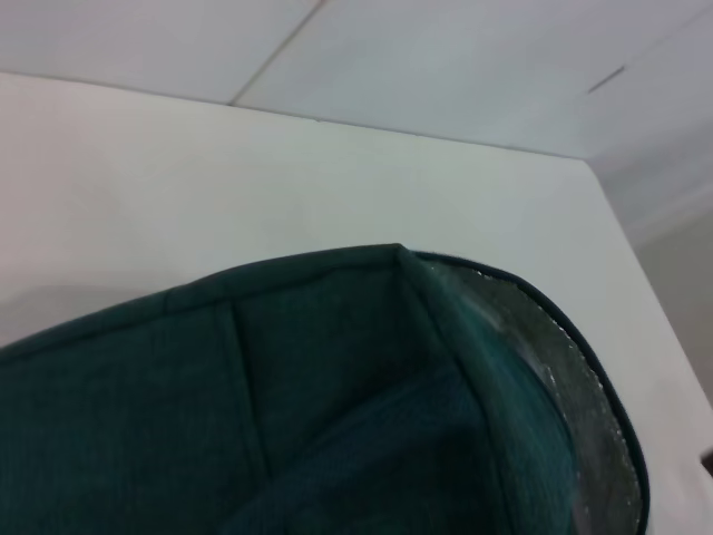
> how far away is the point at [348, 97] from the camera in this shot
roughly 54.7 cm
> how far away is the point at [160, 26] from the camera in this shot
roughly 39.5 cm
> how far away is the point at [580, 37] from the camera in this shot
roughly 57.6 cm
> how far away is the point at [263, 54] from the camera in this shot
roughly 45.2 cm
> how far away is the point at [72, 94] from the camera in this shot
roughly 41.5 cm
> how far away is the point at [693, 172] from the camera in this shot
roughly 113.3 cm
